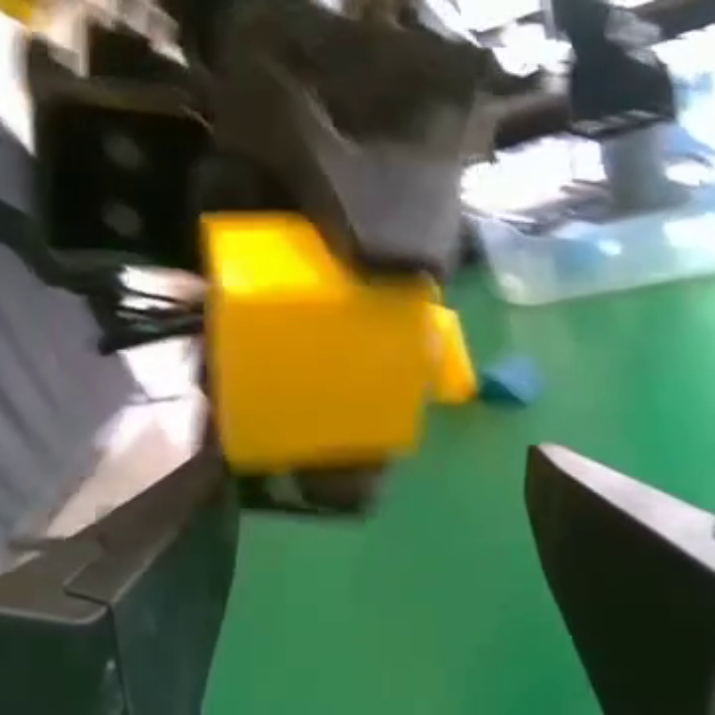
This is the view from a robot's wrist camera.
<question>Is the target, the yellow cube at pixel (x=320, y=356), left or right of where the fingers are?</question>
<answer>Looks like left.</answer>
